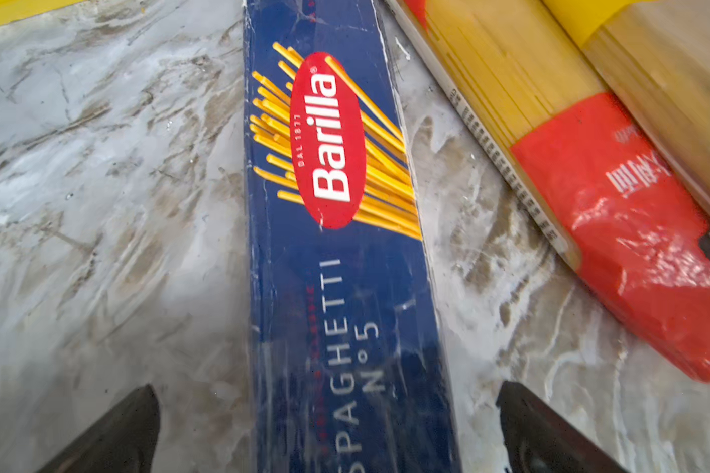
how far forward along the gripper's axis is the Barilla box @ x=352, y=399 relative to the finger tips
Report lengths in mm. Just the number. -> 16
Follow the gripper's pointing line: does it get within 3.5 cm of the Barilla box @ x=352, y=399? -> yes
